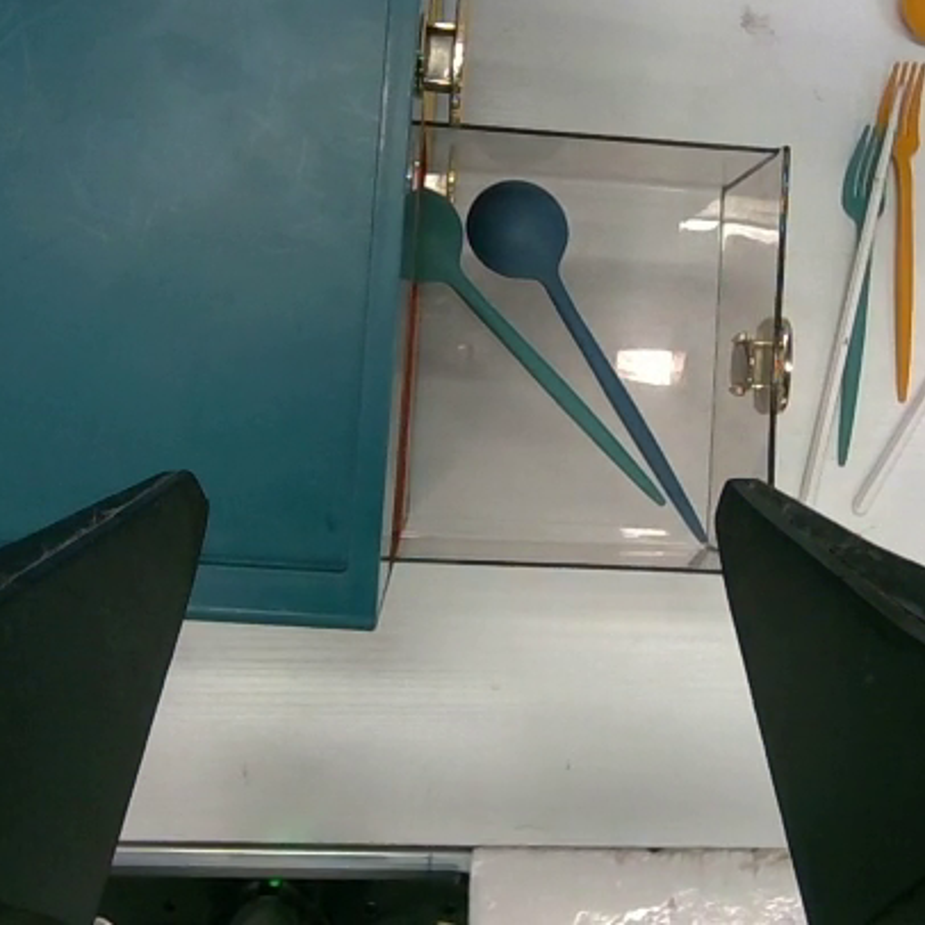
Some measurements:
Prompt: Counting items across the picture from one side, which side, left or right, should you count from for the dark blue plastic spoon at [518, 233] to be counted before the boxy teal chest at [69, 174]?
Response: right

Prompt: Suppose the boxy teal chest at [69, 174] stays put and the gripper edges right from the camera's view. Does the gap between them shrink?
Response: no

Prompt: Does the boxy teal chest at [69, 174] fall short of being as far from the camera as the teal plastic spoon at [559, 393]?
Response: yes

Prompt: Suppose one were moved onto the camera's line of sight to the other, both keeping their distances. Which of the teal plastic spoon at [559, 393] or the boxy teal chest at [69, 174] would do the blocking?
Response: the boxy teal chest

